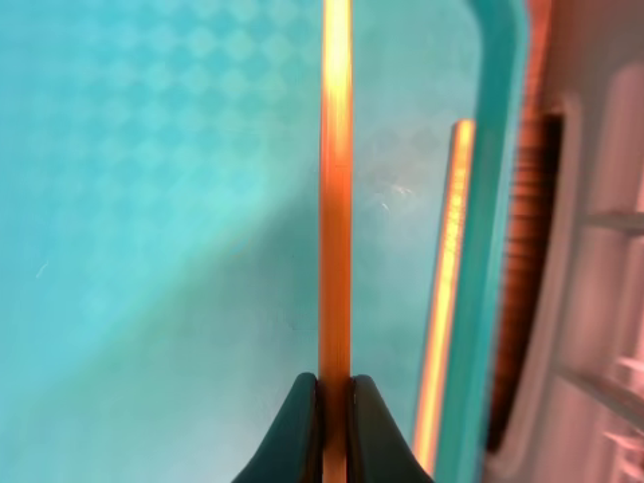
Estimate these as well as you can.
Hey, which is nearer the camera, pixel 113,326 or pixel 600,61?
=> pixel 600,61
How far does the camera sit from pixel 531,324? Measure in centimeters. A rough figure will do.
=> 19
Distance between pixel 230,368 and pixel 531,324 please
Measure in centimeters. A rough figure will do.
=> 14
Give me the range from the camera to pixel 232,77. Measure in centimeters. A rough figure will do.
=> 20
